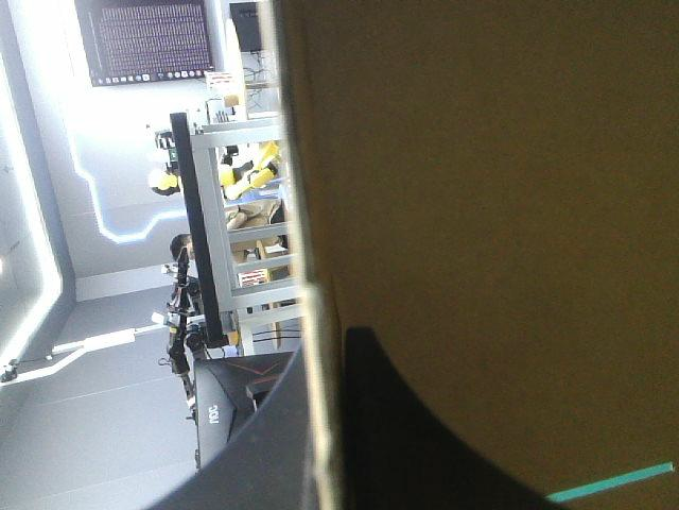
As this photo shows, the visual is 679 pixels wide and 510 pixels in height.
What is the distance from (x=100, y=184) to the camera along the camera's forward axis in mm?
4733

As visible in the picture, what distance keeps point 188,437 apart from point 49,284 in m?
1.999

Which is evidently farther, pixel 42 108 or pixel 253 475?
pixel 42 108

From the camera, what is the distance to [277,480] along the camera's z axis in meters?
0.064

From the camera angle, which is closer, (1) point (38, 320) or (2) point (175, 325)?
(2) point (175, 325)

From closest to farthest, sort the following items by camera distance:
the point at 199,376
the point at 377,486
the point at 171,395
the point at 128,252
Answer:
the point at 377,486 < the point at 199,376 < the point at 171,395 < the point at 128,252

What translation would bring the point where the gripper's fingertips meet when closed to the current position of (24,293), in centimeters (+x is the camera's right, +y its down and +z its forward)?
(-244.0, 47.9, 404.9)

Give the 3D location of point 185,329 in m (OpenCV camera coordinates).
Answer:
(-0.538, 0.362, 1.887)

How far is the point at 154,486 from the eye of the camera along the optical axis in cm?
302.8

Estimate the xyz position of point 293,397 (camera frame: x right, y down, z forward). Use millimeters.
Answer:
(-7, 28, 86)

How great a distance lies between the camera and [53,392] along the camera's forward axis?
12.069 feet

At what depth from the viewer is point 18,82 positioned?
4.411 meters

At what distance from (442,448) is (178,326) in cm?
193.0

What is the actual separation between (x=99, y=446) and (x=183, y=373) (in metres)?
1.876

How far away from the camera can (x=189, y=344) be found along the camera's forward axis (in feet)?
6.129

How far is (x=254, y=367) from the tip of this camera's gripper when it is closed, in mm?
1659

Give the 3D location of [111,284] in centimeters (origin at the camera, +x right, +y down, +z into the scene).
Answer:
(-199.6, 49.5, 472.3)

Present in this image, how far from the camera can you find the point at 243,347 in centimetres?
197.3

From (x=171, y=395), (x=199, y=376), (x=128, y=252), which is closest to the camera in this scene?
(x=199, y=376)

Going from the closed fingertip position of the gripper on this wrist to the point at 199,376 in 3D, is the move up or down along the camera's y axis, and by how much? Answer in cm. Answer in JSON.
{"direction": "down", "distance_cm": 42.5}

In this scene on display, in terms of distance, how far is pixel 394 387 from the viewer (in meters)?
0.089

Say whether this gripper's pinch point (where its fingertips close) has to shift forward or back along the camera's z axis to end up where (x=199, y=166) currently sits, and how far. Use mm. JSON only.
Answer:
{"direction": "forward", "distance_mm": 1753}

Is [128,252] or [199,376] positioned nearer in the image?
[199,376]

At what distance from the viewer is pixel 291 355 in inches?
72.50

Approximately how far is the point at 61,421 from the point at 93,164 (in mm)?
2251

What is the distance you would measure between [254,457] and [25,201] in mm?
4950

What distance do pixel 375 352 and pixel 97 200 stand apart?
5113 millimetres
